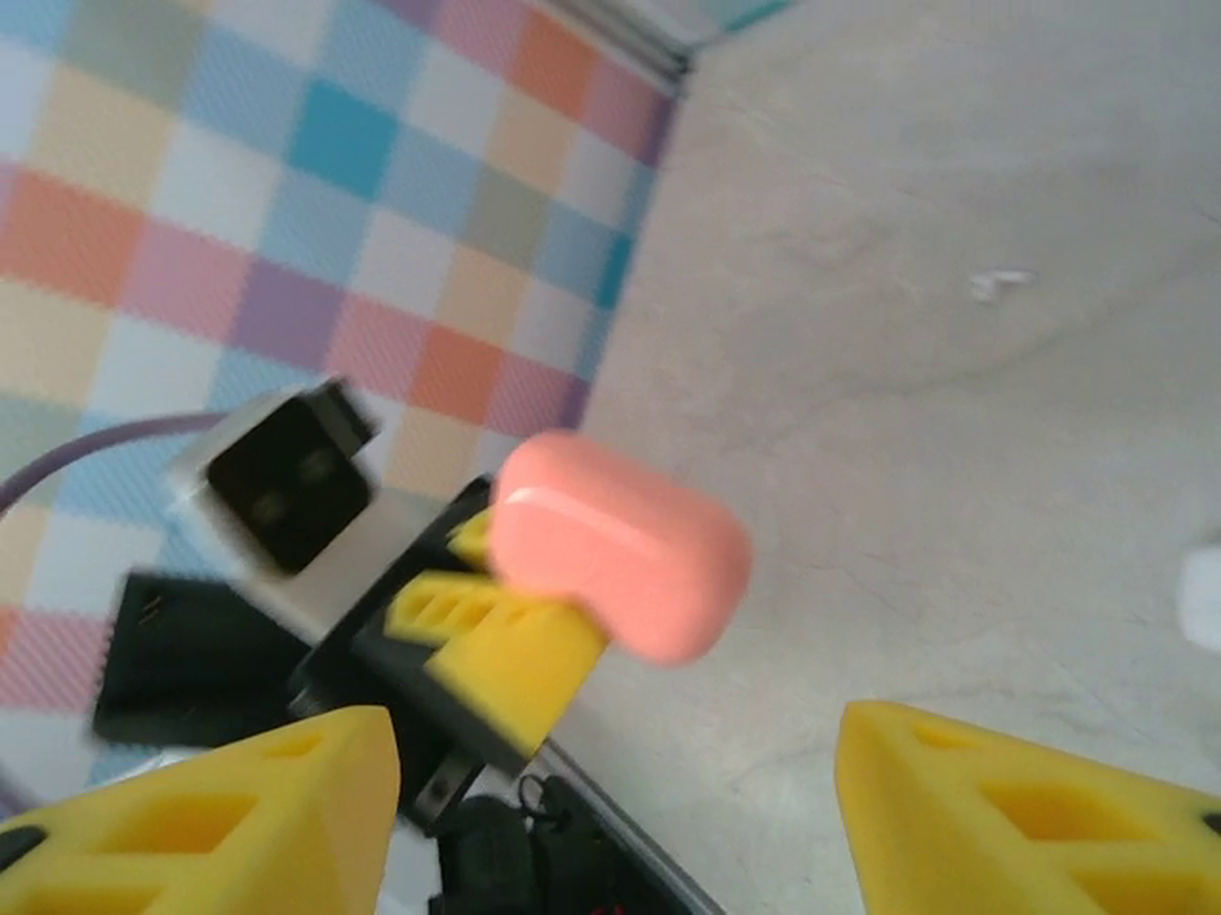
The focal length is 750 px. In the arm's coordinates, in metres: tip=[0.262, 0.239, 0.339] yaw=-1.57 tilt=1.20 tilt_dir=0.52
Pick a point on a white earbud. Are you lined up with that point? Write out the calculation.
White earbud: pixel (1200, 597)
Where the gripper would land if lowered straight down: right of the picture
Gap right in the picture ≈ -0.012 m
Gap up in the picture ≈ 0.082 m
Picture right, in the arm's axes = (cos(yaw), sin(yaw)) = (cos(-1.57), sin(-1.57)) = (0.001, -1.000)
Picture up, in the arm's axes = (-sin(yaw), cos(yaw)) = (1.000, 0.001)
Move = gap right × picture right + gap up × picture up = -0.012 × (0.001, -1.000) + 0.082 × (1.000, 0.001) = (0.082, 0.012) m
Target = tip + move = (0.262, 0.239) + (0.082, 0.012) = (0.344, 0.251) m
Length of the move = √(0.082² + 0.012²) = 0.083 m
Lined up (within 0.02 m)? 0.083 ≥ 0.02, so no
